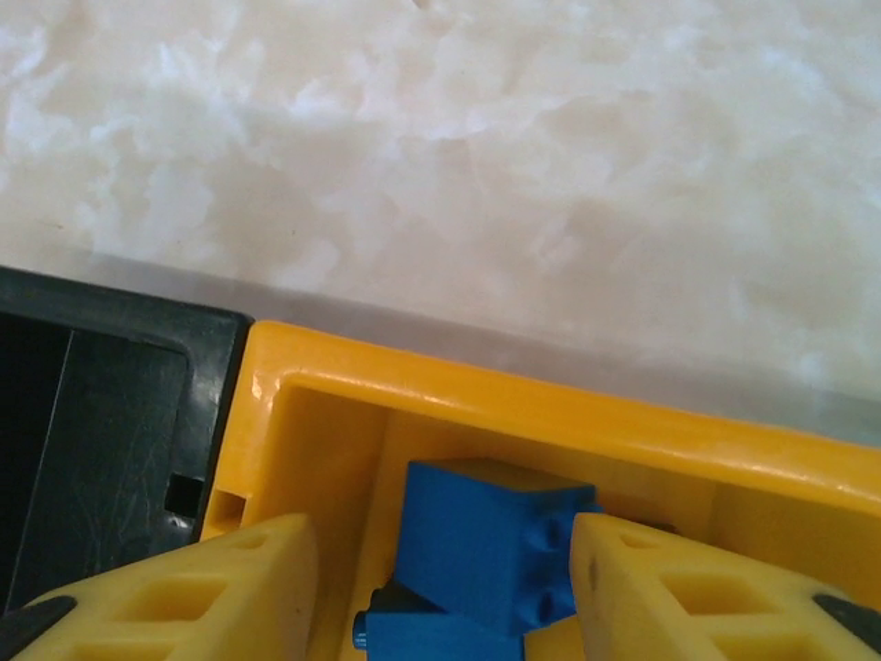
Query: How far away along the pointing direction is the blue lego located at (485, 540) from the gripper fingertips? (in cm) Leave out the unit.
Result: 2.2
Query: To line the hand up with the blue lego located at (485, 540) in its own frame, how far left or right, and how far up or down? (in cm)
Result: right by 1.0, down by 2.3
